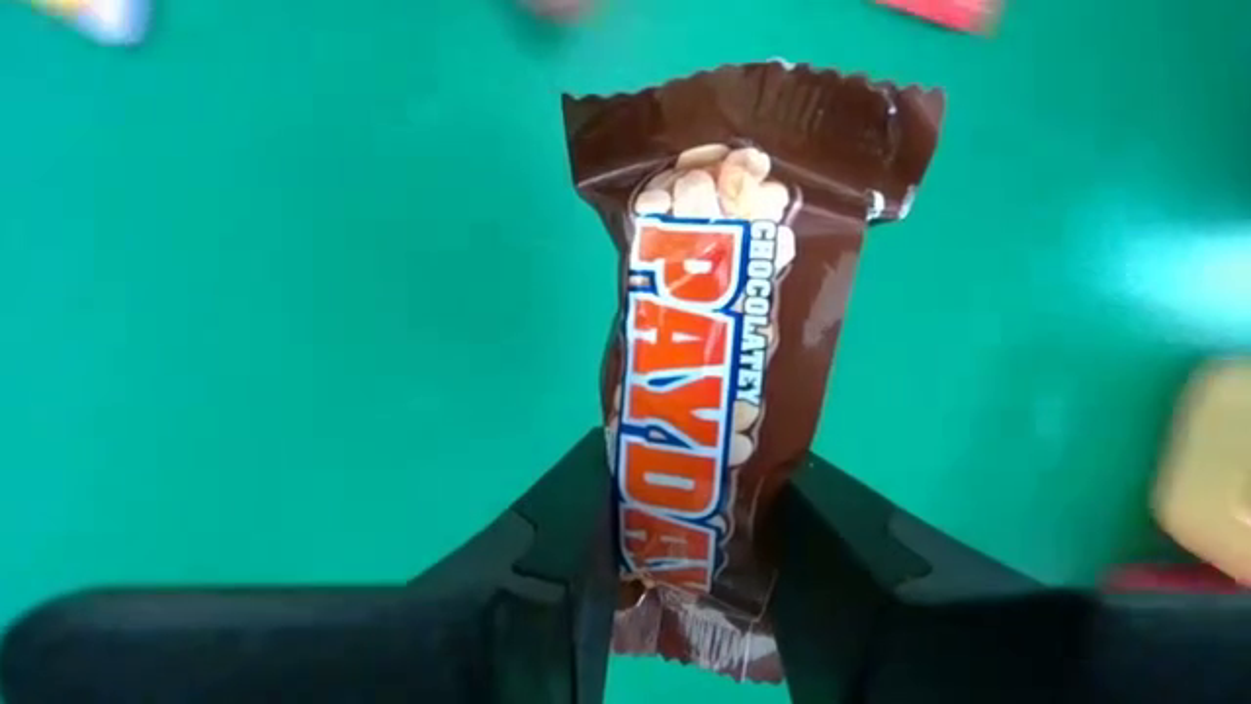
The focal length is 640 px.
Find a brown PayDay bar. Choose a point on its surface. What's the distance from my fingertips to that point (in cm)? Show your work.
Where the fingertips would meet: pixel (684, 459), depth ≈ 10.9 cm
Brown PayDay bar: pixel (745, 163), depth ≈ 7.6 cm
Ahead = object depth − fingertip depth = 7.6 − 10.9 = -3.3 cm
Right of the fingertips ≈ 0.4 cm
Down from the fingertips ≈ -4.1 cm
Straight-line distance = √(ahead² + right² + down²) = √((-3.3)² + 0.4² + (-4.1)²) = 5.3 cm
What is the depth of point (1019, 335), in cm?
24.8
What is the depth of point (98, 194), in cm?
16.3
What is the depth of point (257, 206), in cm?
17.2
